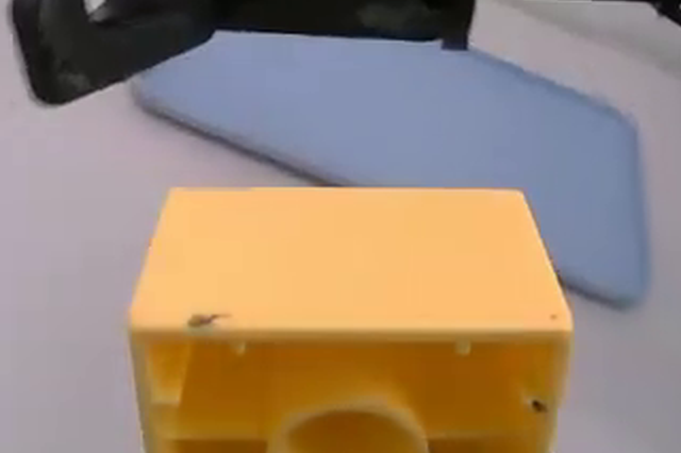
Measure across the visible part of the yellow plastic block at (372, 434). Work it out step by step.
Actual size ≈ 3.1 cm
Opposite edges: (145, 434), (552, 434)
Apparent size = 552 - 145 = 407 px
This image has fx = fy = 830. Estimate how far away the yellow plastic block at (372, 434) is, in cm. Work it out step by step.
Distance = focal length * actual size / apparent size = 830 * 3.1 / 407 = 6.3 cm
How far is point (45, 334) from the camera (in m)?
0.396
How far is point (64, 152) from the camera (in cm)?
50.3
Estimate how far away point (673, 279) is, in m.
0.600
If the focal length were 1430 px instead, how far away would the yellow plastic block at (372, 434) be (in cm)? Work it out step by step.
Distance = focal length * actual size / apparent size = 1430 * 3.1 / 407 = 10.9 cm
